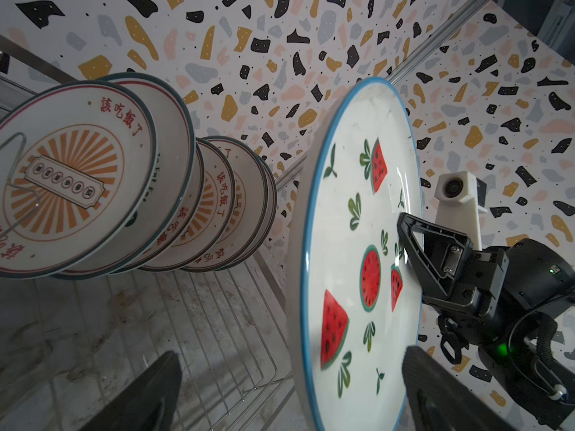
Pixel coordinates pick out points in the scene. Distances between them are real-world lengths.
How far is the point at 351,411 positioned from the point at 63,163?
0.301m

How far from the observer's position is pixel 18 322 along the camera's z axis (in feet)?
0.685

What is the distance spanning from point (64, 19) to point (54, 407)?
0.471 meters

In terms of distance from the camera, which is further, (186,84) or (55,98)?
(186,84)

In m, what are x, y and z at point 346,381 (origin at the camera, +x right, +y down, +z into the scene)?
(0.031, 0.082, 0.123)

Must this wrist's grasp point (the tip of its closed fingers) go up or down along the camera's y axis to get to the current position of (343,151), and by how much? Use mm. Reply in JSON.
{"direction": "up", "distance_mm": 85}

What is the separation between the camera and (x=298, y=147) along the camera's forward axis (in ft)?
2.725

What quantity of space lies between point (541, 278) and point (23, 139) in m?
0.530

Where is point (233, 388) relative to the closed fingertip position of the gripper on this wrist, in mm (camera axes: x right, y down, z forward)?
(-78, 176, 245)

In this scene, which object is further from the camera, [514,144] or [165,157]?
[514,144]

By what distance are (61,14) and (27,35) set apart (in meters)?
0.055

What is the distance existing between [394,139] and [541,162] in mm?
741

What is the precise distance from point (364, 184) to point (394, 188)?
64 millimetres

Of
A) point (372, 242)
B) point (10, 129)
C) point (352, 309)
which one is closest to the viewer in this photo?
point (352, 309)

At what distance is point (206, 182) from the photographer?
337 millimetres

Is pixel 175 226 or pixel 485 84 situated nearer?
pixel 175 226

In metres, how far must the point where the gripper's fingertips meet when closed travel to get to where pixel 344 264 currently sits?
0.055

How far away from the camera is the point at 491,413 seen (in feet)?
0.197

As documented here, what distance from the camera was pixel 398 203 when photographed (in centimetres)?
20.9

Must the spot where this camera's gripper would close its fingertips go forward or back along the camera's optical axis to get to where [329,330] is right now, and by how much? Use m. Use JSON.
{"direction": "forward", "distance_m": 0.019}

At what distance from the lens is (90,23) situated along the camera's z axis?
0.390 m

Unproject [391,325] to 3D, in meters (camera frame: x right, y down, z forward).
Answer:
(0.085, 0.084, 0.191)

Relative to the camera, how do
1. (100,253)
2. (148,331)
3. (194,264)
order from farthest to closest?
(194,264)
(148,331)
(100,253)

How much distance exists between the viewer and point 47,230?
8.20 inches

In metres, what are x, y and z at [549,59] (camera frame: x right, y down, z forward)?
(0.712, -0.395, 0.666)

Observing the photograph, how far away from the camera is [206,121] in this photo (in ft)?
1.963

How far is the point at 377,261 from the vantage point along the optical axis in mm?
167
